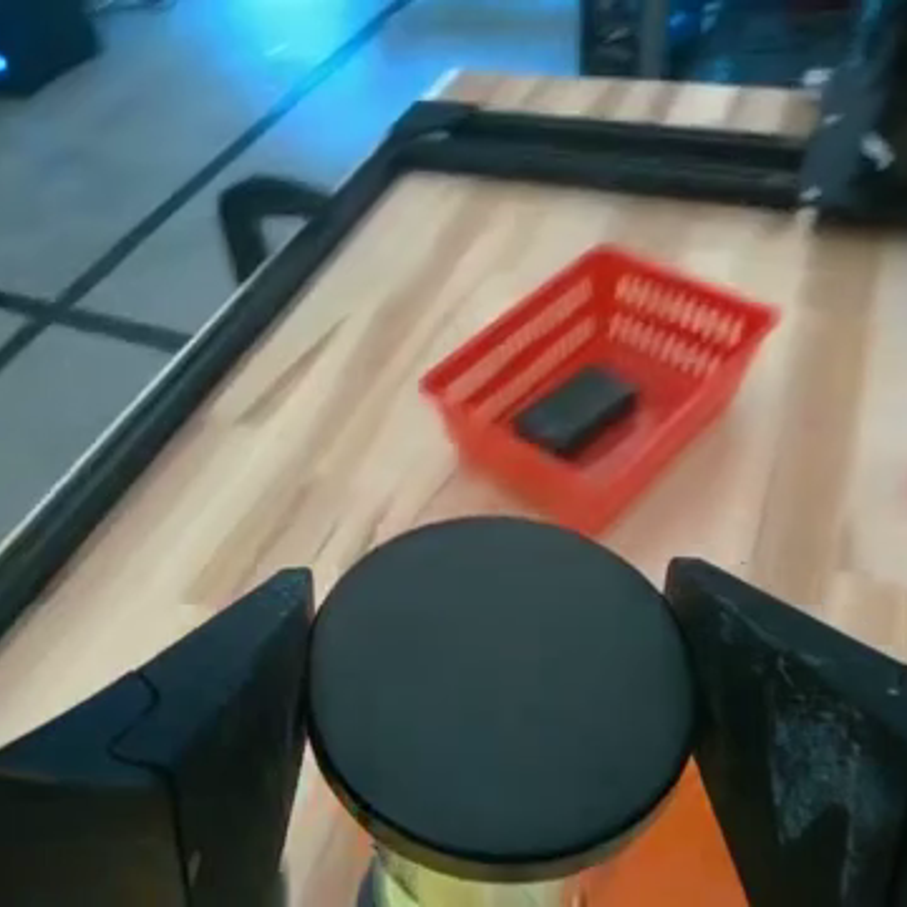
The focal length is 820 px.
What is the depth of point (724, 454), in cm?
42.4
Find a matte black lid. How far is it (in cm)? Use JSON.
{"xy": [500, 681], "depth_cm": 9.2}
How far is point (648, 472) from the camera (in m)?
0.395
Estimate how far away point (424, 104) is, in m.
0.700
